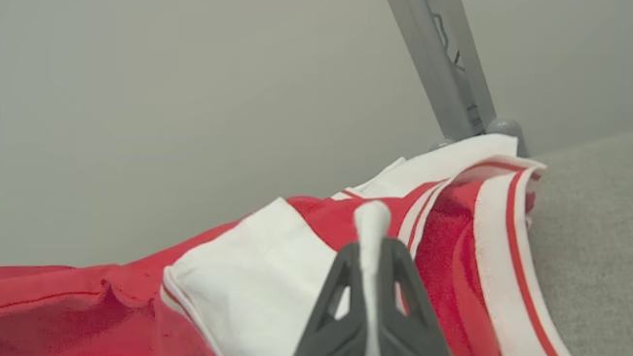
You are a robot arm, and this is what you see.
> What is the Euclidean distance between the point at (x=596, y=13) and the point at (x=220, y=216)? [centimeters]
Around 56.7 cm, point to point.
> how far away is the point at (x=258, y=348) from the camera in this shot
[centimeters]
About 13.2 cm.
> Looking at this photo, is the point at (x=596, y=13) farther from the camera than the point at (x=220, y=216)? Write 1 for yes and 0 for no.
0
> Is the distance from the camera to the point at (x=5, y=12) smaller than the distance from the camera to the point at (x=607, y=193)? Write 1 for yes and 0 for no.
0
> How far away does the point at (x=232, y=200) sit from the point where this was shot? [centimeters]
Approximately 74.0 cm.
> From where this photo was taken, how far away is the point at (x=104, y=192)? [centimeters]
About 80.2 cm.
